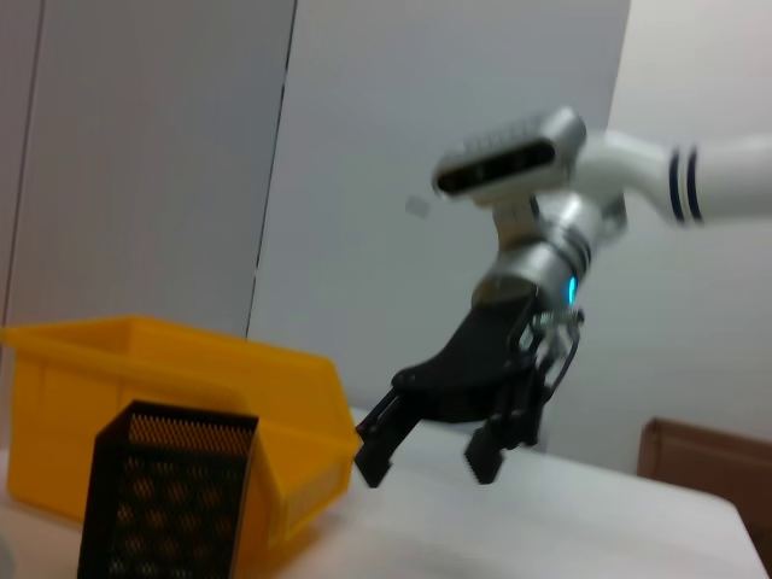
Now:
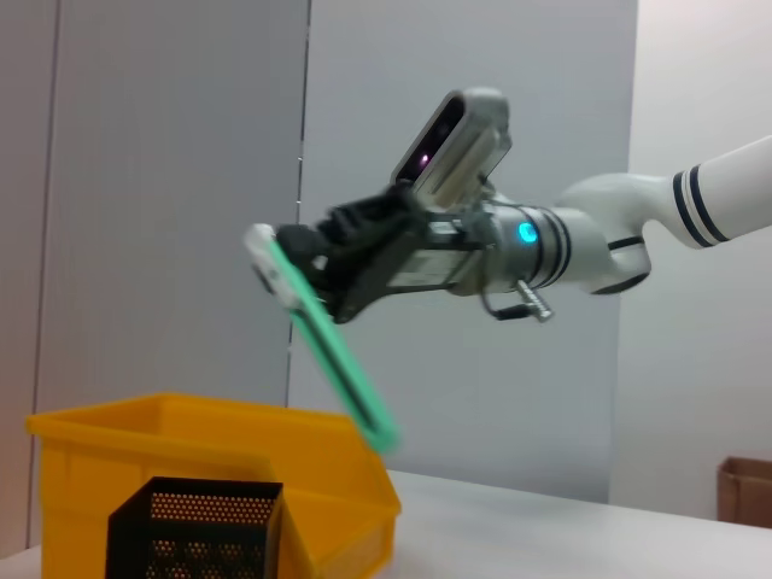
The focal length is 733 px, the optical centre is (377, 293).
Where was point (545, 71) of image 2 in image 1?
[537, 30]
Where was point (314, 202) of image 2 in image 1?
[293, 135]
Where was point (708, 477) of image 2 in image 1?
[635, 434]
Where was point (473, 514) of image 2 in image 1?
[421, 454]
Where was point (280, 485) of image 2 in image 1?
[257, 418]
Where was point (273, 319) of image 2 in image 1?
[242, 249]
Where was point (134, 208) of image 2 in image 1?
[115, 125]
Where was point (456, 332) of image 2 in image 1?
[421, 280]
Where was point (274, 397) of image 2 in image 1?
[236, 326]
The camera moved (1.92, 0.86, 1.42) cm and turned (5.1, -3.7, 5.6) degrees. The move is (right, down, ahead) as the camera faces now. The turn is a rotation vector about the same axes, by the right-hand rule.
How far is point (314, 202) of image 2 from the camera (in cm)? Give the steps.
Match in image 1: (293, 135)
Lens distortion: small
Corrected for the turn = (293, 135) rotated by (-5.1, 3.7, -5.6) degrees = (330, 209)
Disparity in x = 330 - 314 = 16 px
Pixels from centre = 330 - 377 = -47 px
Depth = (focal length × move right - pixels from centre × move ahead) / disparity = (733 × 1.92 - (-47) × 1.42) / 16 = (1407.36 - (-66.74)) / 16 = 1474.1 / 16 = 92.1 cm
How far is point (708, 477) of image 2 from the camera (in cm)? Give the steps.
Match in image 1: (635, 434)
Lens distortion: small
Corrected for the turn = (635, 434) rotated by (-5.1, 3.7, -5.6) degrees = (712, 478)
Disparity in x = 712 - 708 = 4 px, too small to triangulate
Depth by eye ≈ 254.7 cm
